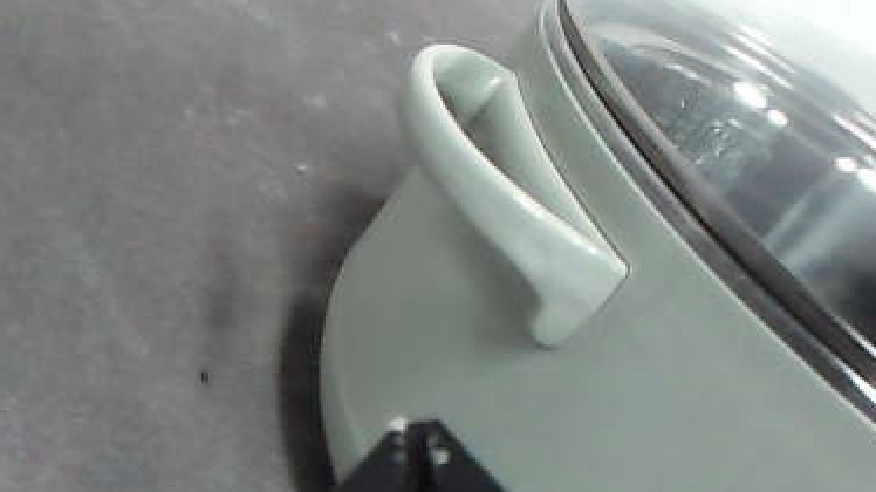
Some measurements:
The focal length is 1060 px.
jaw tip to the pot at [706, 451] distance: 84 mm
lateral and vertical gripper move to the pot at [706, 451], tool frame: 53 mm to the right and 33 mm down
